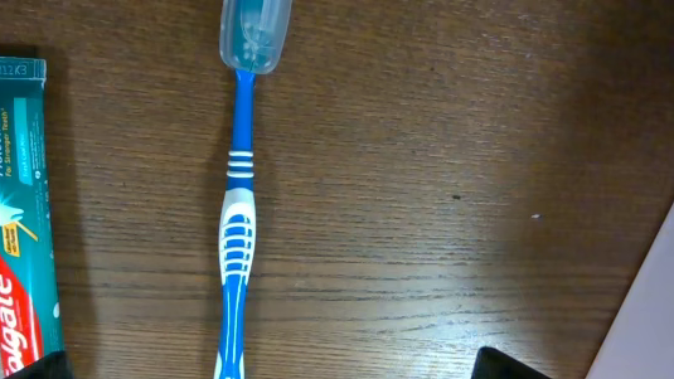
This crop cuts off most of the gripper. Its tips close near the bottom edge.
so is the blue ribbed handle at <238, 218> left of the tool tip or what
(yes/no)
yes

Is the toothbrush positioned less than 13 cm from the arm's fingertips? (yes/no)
yes

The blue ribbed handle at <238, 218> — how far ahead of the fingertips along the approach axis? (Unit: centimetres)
5.9

